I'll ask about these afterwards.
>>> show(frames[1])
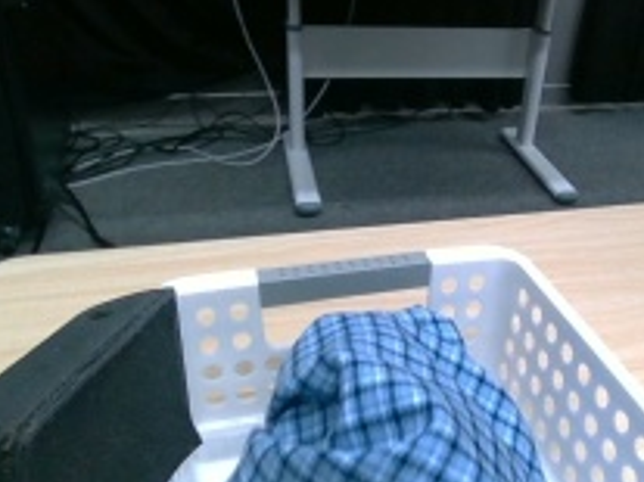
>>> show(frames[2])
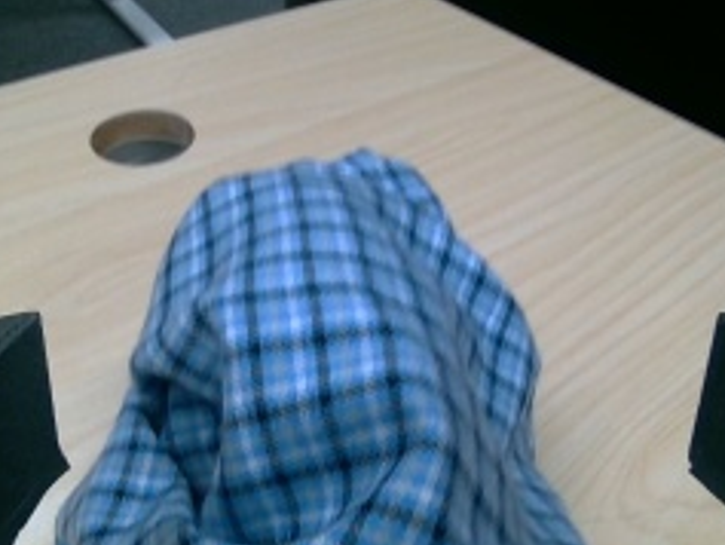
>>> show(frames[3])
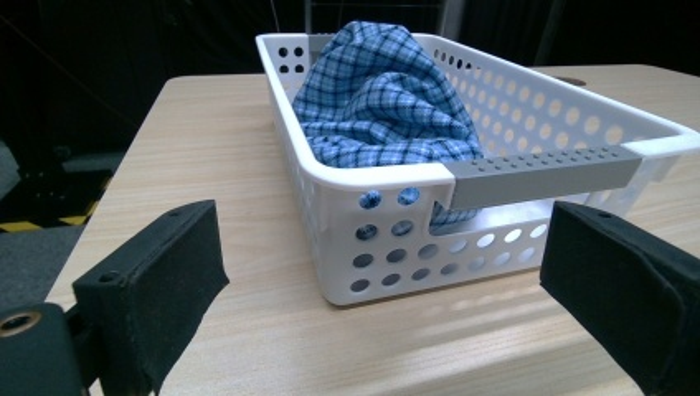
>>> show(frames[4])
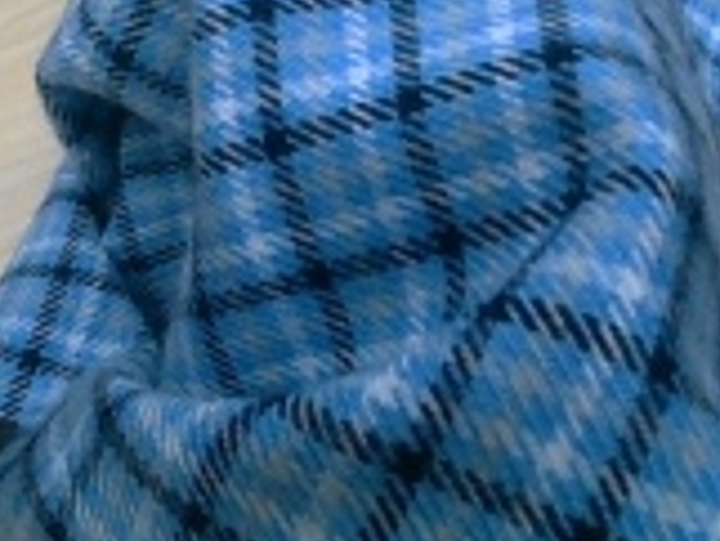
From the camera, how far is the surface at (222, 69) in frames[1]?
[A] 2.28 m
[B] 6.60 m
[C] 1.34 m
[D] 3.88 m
A

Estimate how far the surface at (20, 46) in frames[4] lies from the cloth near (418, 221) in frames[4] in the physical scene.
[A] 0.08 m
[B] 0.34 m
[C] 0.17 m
C

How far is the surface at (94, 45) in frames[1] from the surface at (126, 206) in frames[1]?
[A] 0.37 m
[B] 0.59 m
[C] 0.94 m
B

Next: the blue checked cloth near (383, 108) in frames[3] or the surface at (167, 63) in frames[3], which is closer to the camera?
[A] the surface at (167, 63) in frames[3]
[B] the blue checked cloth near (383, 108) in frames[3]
B

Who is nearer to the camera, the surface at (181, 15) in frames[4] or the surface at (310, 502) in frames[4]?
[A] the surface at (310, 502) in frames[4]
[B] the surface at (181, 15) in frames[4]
A

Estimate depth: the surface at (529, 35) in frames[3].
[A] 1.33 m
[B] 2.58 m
B

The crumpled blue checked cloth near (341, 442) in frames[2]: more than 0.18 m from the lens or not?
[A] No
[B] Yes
A

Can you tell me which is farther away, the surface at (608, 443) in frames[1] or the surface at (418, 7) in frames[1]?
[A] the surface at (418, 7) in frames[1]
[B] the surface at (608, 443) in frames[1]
A

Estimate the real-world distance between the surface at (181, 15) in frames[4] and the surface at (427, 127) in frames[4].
0.03 m.

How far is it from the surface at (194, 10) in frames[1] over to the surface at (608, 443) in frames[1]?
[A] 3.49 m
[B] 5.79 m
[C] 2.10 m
C

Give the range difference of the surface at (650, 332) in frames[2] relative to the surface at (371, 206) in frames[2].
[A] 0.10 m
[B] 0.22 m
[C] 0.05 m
A

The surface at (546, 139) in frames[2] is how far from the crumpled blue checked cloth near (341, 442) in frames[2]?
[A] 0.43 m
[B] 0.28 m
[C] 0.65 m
B

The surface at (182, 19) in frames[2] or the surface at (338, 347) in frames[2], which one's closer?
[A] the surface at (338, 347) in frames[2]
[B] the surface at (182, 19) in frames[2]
A

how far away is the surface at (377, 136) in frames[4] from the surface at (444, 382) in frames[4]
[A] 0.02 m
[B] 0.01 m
A

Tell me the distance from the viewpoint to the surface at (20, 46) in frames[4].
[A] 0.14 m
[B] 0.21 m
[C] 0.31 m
B

